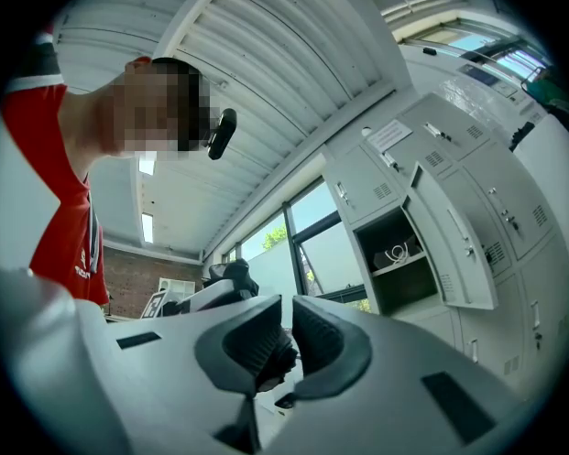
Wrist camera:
1. distance from camera to the spot at (257,251)? [metres] Just the number.
2.56
2. distance from camera to the spot at (409,271)? [metres] Just the number.
0.64
3. distance from camera to the spot at (252,187)? [metres] Just the number.
2.21
4. distance from camera to the spot at (215,222)? [metres] Just the number.
2.89
5. distance from camera to the spot at (221,184)? [metres] Just the number.
2.03
6. distance from camera to the spot at (267,189)? [metres] Just the number.
2.03
7. I'd like to know the distance between the spot at (215,222) and the spot at (409,271). [metres] Just the number.
3.22
8. Range to the spot at (329,149)? [metres] Just the number.
1.43
